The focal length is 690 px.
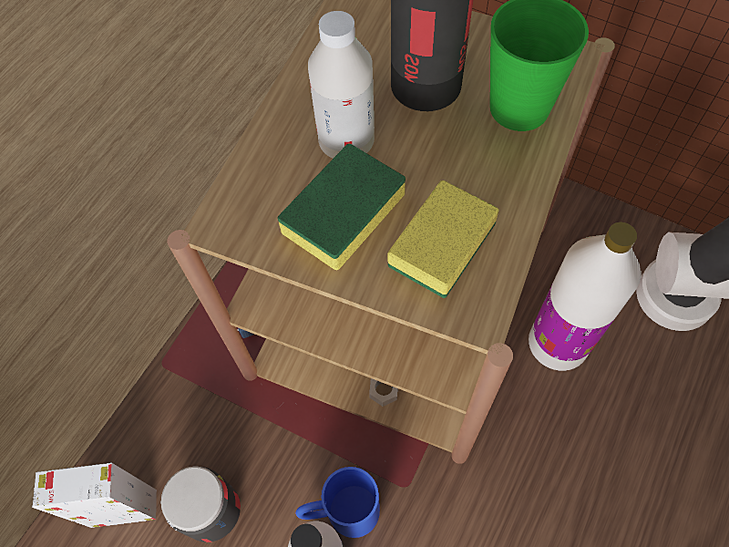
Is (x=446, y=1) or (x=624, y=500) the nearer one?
(x=446, y=1)

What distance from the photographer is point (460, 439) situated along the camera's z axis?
2.741ft

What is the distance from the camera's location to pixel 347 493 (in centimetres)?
91.6

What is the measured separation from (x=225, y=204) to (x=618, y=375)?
0.63m

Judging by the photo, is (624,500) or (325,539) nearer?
(325,539)

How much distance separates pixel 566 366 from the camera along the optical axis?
3.191 ft

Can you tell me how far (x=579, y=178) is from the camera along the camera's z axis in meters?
1.31

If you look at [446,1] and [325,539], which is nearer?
[446,1]

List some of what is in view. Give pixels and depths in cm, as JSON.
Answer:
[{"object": "bottle", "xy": [585, 297], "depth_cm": 79.0}, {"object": "box", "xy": [95, 495], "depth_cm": 76.2}, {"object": "sponge", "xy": [342, 206], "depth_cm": 63.5}]

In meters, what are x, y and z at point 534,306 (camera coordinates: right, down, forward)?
(0.257, 0.050, 1.037)

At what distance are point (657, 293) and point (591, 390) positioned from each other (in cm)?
17.6

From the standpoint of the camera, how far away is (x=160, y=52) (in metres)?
2.20

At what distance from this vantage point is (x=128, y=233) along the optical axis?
188.8 centimetres

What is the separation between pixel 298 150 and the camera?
702mm

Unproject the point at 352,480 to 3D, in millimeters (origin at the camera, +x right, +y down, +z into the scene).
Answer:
(-16, 268, 889)

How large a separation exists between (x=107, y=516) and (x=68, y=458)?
851 millimetres

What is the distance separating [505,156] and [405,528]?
50.4cm

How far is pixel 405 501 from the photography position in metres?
0.91
